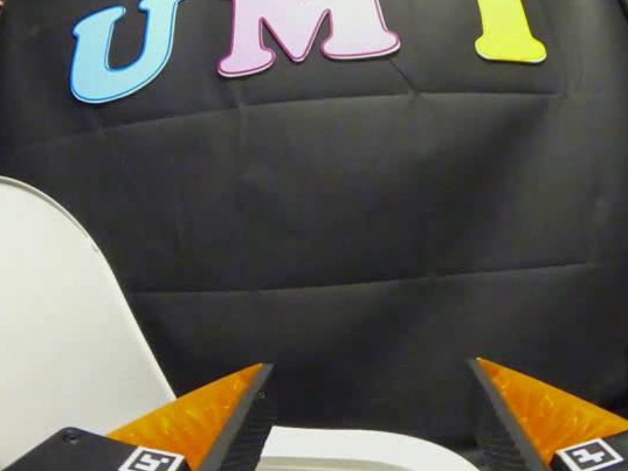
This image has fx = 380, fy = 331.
### More than 1000 millimetres between the camera and the black wall located at x=386, y=226?
No.

### What's the distance between pixel x=311, y=330 and the black wall located at x=386, y=226? No need to be exact. Don't use digits.
Two hundred seventy-one millimetres.

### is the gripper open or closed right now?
The gripper is open.

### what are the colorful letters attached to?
They're on the creased black backdrop.

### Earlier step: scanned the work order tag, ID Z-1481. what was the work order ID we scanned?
Z-1481

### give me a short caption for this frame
Orange-fingered gripper facing a black backdrop

